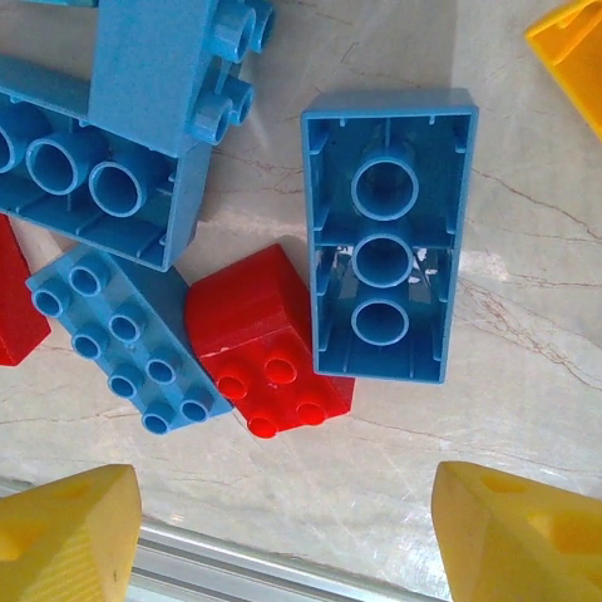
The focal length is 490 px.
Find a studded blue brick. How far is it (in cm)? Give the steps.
Position in the image: (13, 147)
Edges: (26, 219), (77, 79)
Apparent size = √((77 − 26)² + (219 − 79)²) = 149 px
Actual size ≈ 3.6 cm
Distance = focal length × actual size ÷ apparent size = 490 × 3.6 ÷ 149 = 11.8 cm
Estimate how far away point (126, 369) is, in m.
0.144
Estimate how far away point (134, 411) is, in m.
0.187
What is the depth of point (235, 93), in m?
0.105
